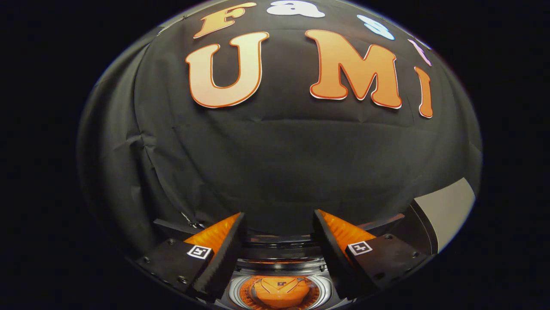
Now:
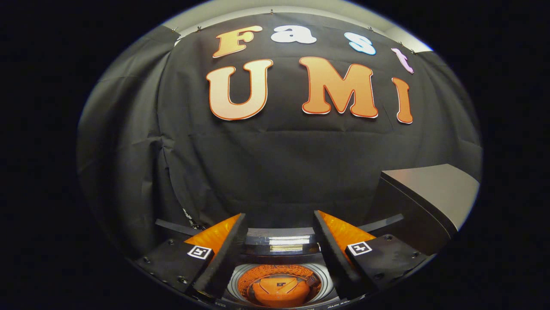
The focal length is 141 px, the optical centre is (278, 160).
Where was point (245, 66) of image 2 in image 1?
[231, 41]
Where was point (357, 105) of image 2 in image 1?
[379, 92]
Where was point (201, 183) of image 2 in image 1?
[192, 180]
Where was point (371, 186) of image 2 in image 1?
[382, 184]
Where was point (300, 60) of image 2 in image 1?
[307, 33]
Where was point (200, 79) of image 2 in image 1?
[180, 64]
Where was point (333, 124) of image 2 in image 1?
[349, 113]
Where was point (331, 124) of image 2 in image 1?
[347, 112]
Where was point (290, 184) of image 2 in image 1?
[292, 183]
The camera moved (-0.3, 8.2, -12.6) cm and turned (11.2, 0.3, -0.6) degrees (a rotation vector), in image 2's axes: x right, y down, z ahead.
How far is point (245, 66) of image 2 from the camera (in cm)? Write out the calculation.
Match in image 1: (231, 41)
Lens distortion: too large to triangulate
Estimated depth ≈ 49.4 cm
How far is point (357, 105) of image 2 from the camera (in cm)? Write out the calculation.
Match in image 1: (379, 92)
Lens distortion: too large to triangulate
Estimated depth ≈ 51.0 cm
